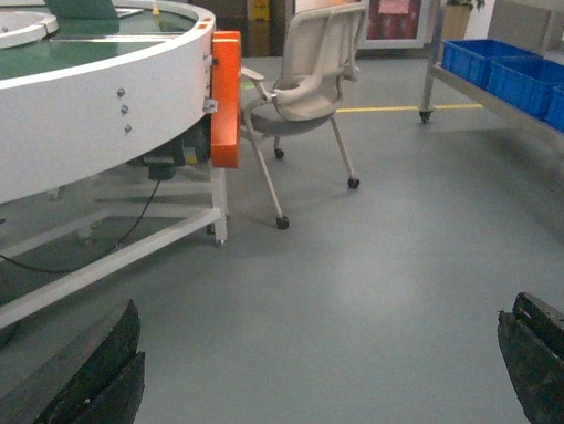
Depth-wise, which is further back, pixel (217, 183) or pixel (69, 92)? pixel (217, 183)
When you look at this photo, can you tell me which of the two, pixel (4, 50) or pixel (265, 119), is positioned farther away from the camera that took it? pixel (265, 119)
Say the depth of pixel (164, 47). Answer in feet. 3.8
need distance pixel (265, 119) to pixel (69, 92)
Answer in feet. 3.1
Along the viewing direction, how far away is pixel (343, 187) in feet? 7.3
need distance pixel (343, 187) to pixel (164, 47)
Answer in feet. 4.2
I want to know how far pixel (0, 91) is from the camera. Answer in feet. 2.8
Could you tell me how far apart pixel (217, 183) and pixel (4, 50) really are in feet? 2.5
